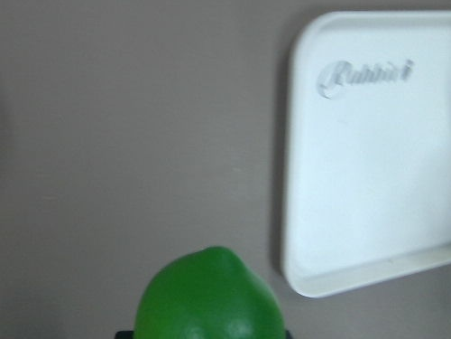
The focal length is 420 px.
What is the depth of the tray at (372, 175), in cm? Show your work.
Actual size ≈ 22.2 cm
Edge pixels: (371, 12), (371, 284)
Size in pixels = 284 − 12 = 272 px
Distance from the camera = focal length × actual size / size in pixels = 420 × 22.2 / 272 = 34.3 cm
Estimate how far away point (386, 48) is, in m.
0.311
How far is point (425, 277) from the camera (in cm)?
38.6
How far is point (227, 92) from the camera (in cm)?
27.3
